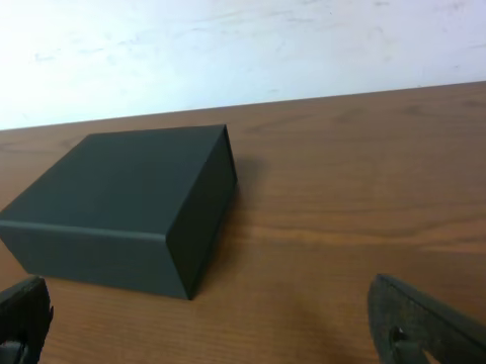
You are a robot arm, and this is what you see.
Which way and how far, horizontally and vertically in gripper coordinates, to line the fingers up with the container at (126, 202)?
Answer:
You'd move 0.072 meters left and 0.071 meters down.
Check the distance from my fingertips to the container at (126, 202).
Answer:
0.216 meters from the fingertips.
